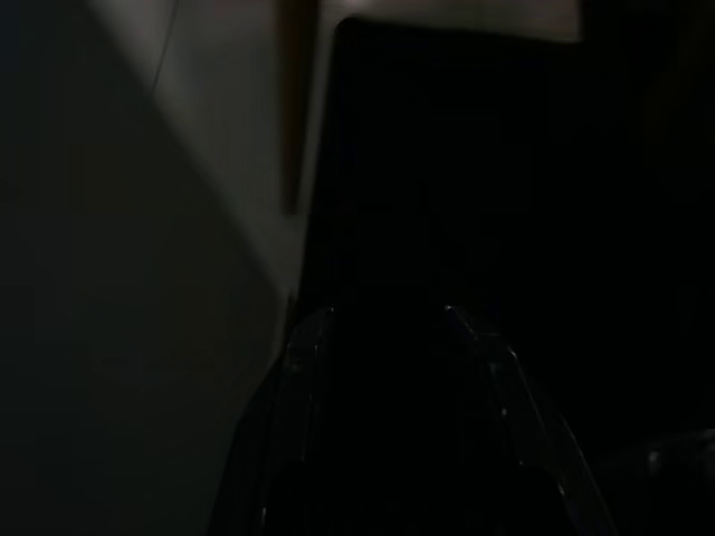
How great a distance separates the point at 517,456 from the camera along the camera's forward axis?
67 millimetres

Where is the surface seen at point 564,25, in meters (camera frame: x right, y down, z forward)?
(0.412, -0.488, 0.894)

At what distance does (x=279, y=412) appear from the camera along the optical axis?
7.4 cm

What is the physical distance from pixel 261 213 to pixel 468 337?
73.3 cm

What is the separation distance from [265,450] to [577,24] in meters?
1.078

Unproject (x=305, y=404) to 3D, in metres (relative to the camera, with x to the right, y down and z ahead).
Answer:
(-0.009, 0.023, 0.074)

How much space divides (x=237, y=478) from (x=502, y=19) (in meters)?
1.034

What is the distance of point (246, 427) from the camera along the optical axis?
0.242 feet

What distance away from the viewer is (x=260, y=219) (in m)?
0.787

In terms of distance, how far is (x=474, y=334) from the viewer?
9.2 centimetres

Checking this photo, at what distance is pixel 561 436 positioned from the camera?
0.070 m

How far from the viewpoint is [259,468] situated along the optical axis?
0.216 ft

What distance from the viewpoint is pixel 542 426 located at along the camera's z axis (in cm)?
7.0

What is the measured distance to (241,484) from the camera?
0.065 metres

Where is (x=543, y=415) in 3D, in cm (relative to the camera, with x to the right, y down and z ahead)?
(2.9, 2.4, 7.1)
